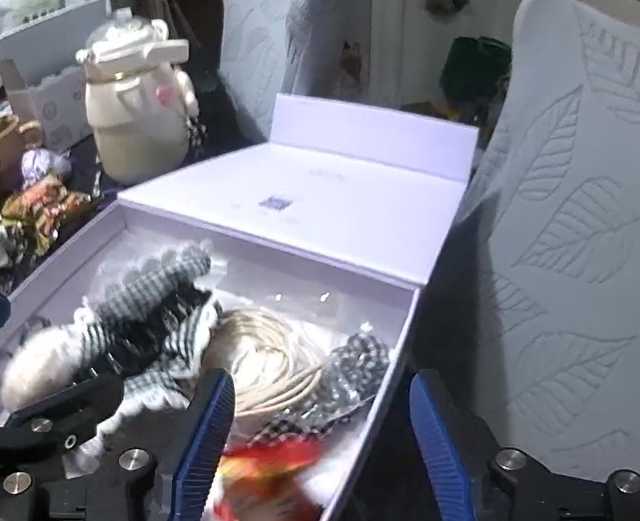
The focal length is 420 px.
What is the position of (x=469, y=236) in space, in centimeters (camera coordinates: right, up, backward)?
(16.7, 2.8, -44.6)

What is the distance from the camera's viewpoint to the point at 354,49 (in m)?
1.893

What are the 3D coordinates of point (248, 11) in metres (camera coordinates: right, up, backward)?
(-0.121, 0.422, -0.610)

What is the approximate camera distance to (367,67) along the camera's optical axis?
1.835 m

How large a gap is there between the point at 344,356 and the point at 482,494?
0.454 ft

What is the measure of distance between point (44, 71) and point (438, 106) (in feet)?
6.246

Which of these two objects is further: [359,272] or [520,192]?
[520,192]

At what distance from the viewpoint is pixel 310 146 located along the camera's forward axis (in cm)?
43.3

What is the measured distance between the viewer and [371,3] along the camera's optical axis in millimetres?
1623

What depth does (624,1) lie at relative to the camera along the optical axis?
0.877 metres

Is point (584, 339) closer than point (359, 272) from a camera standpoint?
No

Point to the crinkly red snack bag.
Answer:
(270, 496)

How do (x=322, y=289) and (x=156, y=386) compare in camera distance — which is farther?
(x=322, y=289)

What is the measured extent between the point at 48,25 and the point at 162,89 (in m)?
0.305

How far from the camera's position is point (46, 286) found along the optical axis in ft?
0.754

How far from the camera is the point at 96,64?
0.301 meters

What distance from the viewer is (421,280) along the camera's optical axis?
206mm

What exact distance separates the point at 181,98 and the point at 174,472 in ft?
1.206
